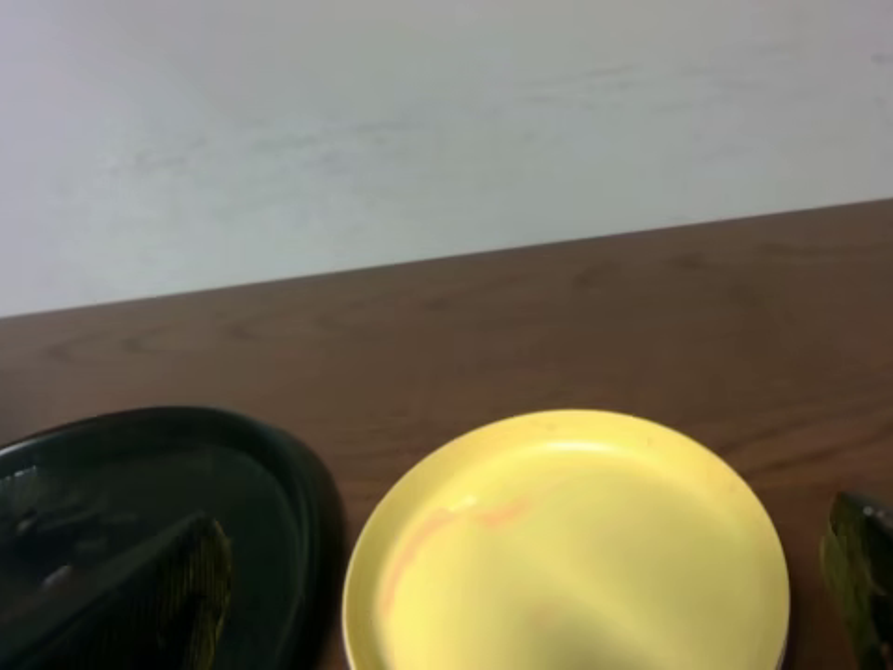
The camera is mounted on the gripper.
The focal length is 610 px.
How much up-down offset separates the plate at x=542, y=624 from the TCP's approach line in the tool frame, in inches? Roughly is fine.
down 6 inches
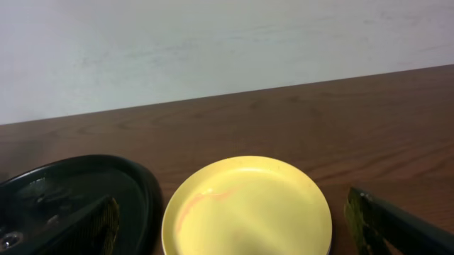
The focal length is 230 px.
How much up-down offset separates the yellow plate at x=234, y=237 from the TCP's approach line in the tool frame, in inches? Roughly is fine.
down 6 inches
